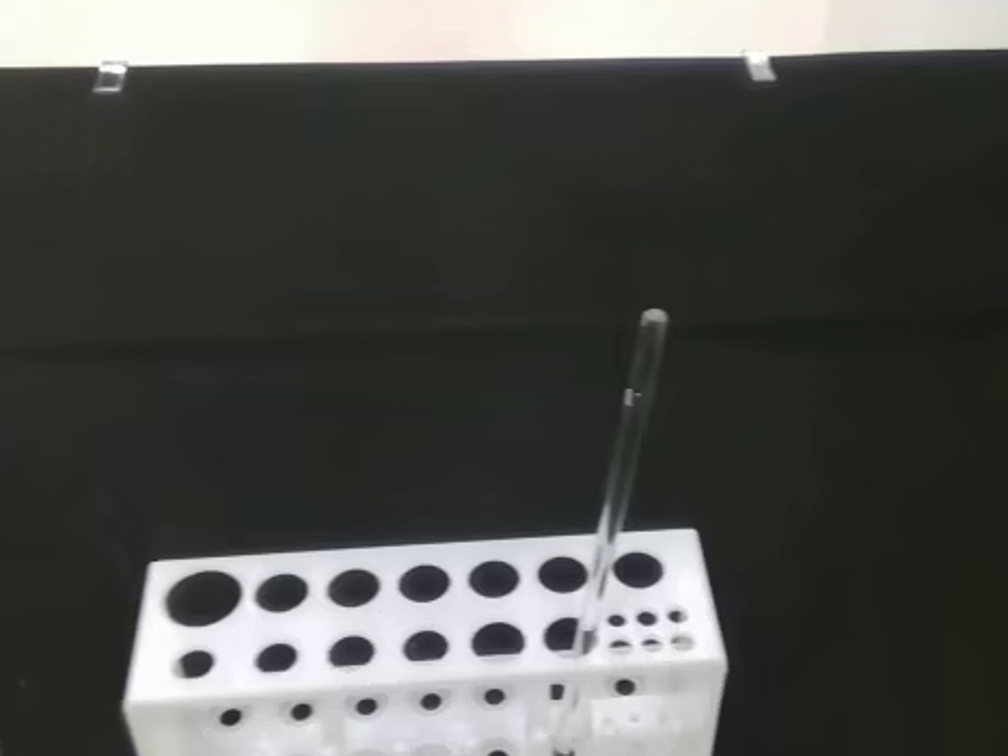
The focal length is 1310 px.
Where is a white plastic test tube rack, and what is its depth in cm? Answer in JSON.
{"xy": [421, 735], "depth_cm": 57.5}
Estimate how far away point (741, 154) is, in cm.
97.8
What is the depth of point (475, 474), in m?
0.714
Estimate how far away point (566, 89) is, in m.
1.040
